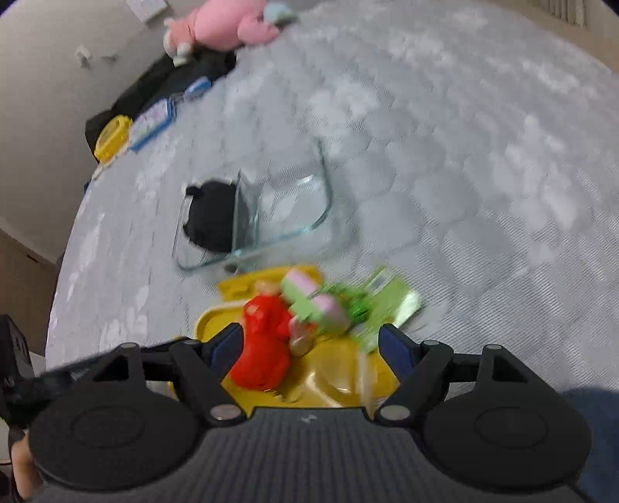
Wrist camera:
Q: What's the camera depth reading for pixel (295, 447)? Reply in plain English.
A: Depth: 47 mm.
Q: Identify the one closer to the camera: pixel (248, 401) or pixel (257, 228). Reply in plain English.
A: The closer one is pixel (248, 401).
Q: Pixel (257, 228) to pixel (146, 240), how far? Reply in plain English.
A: Looks like 218 mm.
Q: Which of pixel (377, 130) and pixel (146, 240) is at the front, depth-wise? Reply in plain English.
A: That's pixel (377, 130).
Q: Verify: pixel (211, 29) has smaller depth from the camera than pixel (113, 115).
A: Yes
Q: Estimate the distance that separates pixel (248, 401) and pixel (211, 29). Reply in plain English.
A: Around 1000 mm.
